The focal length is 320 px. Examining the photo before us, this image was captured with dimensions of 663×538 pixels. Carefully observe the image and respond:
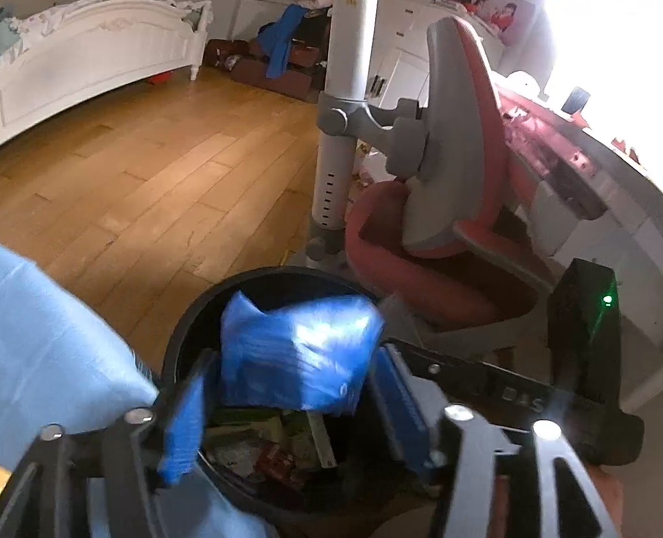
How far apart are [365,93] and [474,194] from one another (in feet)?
0.940

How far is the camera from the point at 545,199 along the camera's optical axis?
0.251 metres

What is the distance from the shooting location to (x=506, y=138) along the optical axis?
13.70 inches

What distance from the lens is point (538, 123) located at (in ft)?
1.020

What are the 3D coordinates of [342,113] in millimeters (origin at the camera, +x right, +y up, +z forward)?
(23, 261, 493)

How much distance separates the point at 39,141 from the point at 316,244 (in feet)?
5.111

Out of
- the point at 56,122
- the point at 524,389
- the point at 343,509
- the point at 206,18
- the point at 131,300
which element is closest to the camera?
the point at 524,389

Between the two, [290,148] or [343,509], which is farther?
[290,148]

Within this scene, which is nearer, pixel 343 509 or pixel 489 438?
pixel 489 438

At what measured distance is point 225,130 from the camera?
1.542 m

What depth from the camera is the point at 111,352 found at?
0.129m

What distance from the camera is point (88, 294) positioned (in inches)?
26.62

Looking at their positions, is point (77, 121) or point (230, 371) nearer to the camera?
point (230, 371)

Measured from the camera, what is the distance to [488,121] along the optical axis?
0.335 m

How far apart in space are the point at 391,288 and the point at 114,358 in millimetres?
453

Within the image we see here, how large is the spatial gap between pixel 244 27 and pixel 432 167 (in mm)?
3153

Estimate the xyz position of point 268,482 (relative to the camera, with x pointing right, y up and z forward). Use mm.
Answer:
(-87, -325, 399)

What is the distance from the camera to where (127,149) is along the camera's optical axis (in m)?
1.163

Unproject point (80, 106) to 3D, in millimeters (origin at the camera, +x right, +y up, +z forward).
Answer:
(-1506, 1031, 1306)

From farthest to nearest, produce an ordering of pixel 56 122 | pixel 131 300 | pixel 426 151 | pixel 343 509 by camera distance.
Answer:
pixel 56 122 → pixel 131 300 → pixel 426 151 → pixel 343 509

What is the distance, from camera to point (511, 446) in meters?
0.068

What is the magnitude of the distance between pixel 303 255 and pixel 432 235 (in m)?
0.451

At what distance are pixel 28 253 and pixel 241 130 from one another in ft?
4.185
